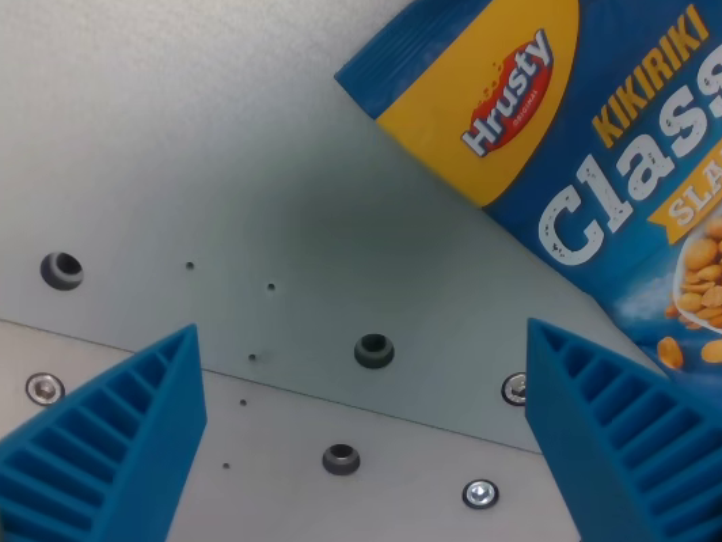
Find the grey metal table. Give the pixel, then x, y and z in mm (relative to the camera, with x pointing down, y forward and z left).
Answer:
[121, 98], at (-68, 324, 94)

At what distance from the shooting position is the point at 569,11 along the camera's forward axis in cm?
28.5

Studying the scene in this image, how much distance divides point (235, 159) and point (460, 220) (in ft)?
0.316

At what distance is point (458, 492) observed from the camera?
1.307 feet

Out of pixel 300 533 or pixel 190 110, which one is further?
pixel 300 533

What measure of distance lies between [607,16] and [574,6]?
0.47 inches

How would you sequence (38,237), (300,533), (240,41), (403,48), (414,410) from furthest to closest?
(300,533), (414,410), (38,237), (240,41), (403,48)

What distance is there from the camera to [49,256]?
1.154 ft

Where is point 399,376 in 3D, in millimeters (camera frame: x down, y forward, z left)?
(48, 373, -18)

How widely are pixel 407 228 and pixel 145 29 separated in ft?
0.423

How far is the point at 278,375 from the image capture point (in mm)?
373

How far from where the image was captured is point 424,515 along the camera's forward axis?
1.327 ft

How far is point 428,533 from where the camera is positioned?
0.409 meters

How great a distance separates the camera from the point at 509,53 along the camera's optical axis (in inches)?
11.41

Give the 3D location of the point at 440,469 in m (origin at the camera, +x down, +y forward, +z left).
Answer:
(0.095, 0.393, -0.038)

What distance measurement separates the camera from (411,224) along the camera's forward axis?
0.344 metres

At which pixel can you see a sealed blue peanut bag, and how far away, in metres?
(623, 140), 0.300 metres

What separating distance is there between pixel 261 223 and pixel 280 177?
0.072 feet

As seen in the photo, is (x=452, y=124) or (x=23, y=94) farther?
(x=23, y=94)
